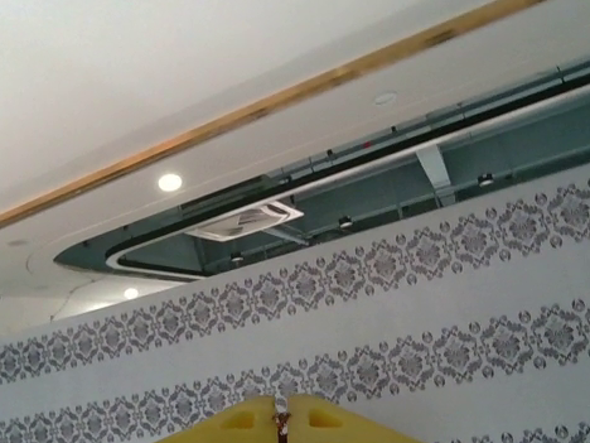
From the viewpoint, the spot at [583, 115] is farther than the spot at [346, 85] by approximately 1.3 m.
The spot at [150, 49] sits 1.9 m from the camera.
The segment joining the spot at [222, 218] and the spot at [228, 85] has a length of 1.8 m.
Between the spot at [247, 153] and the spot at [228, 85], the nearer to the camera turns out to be the spot at [228, 85].
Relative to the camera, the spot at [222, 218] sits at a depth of 3.9 m.
